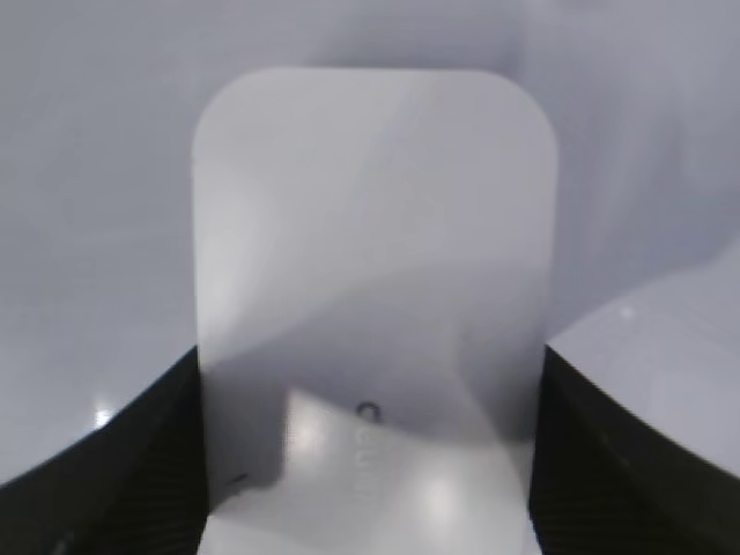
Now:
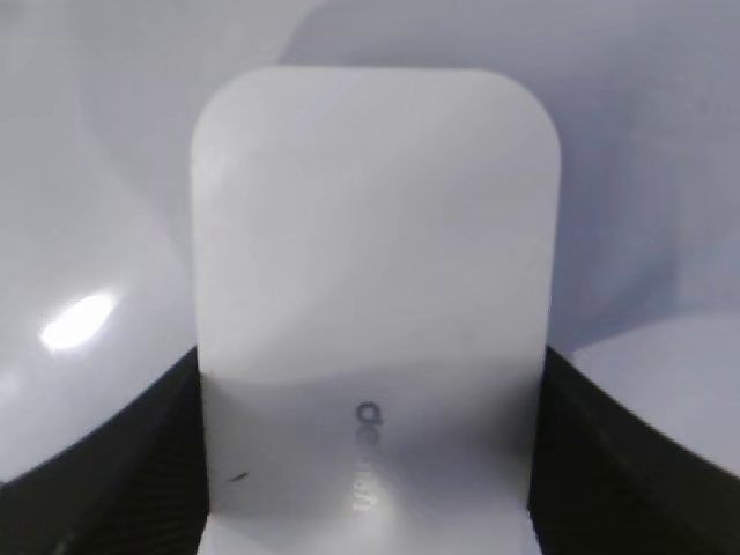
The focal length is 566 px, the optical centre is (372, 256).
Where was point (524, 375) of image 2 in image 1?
moved
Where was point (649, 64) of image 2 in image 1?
[75, 183]
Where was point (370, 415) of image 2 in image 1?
moved
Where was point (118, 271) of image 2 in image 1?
out of view
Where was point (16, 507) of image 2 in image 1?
on the gripper
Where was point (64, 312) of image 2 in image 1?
out of view
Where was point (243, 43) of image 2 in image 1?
out of view
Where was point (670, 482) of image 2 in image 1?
on the gripper
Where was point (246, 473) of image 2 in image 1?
moved
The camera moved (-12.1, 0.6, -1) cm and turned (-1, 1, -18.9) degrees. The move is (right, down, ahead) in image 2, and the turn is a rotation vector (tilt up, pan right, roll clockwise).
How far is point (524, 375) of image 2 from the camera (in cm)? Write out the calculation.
In image 1: it moved, so can't triangulate
Estimated depth ≈ 10.0 cm
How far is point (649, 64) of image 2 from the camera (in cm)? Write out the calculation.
In image 1: (75, 183)
Lens distortion: small
Without the rotation = (75, 183) rotated by (1, -1, 18.9) degrees = (103, 77)
Shift in x = 103 - 649 = -546 px
Pixels from centre = 103 - 372 = -269 px
Depth = (focal length × move right - pixels from centre × move ahead) / shift = (566 × (-12.1) - (-269) × (-1)) / (-546) = (-6848.6 - 269) / (-546) = -7117.6 / (-546) = 13.0 cm
